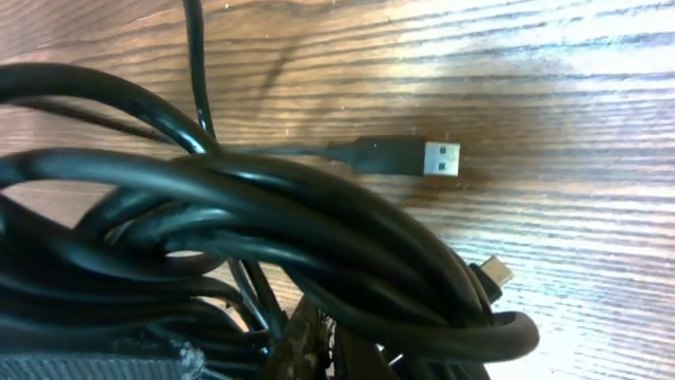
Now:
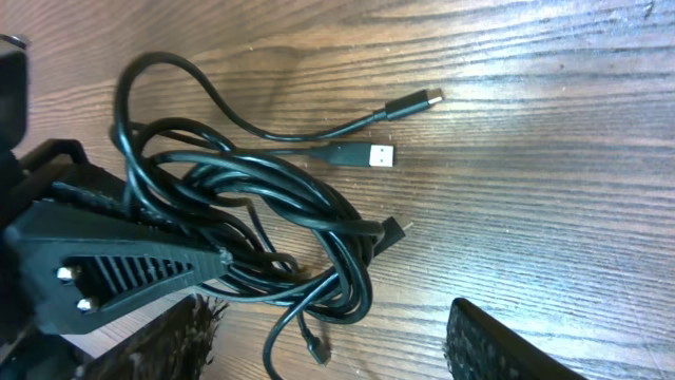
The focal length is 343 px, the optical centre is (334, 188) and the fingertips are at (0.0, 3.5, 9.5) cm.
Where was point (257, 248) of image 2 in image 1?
[253, 324]
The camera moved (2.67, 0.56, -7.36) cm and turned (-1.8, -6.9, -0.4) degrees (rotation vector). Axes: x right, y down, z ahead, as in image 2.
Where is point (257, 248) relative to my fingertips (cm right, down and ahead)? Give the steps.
Match in image 1: (253, 324)
Lens distortion: small
Without the rotation = (253, 324) rotated by (1.8, 6.9, 0.4) degrees = (295, 309)
Disparity in y = 309 - 248 = 61 px
Pixels from centre = 309 - 188 = 121 px
Depth = (focal length * move down - pixels from centre * move ahead) / disparity = (343 * 0.56 - 121 * (-7.36)) / 61 = (192.08 - (-890.56)) / 61 = 1082.64 / 61 = 17.7 cm
Right of the camera = (x - centre x) * depth / focal length = (257 - 334) * 17.7 / 343 = -4.0 cm
Down from the camera = (y - centre y) * depth / focal length = (248 - 188) * 17.7 / 343 = 3.1 cm
From the fingertips = (right, down, depth) - fingertips = (-4.0, 3.1, 17.7) - (0.0, 3.5, 9.5) = (-4.0, -0.4, 8.2) cm
If I closed now, would that point be between the fingertips? no
